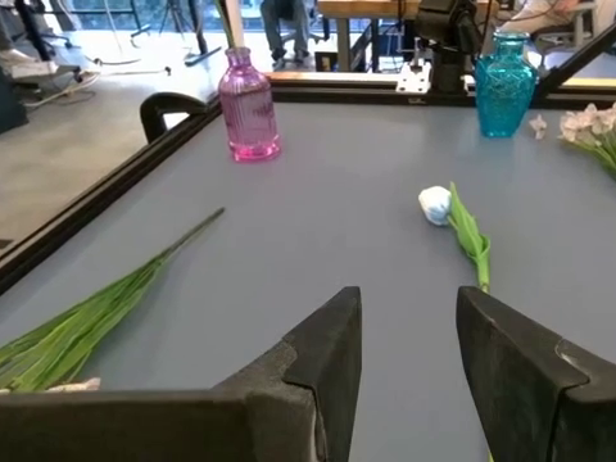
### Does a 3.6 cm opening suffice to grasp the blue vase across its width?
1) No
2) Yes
1

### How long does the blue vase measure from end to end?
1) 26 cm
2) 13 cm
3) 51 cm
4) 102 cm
2

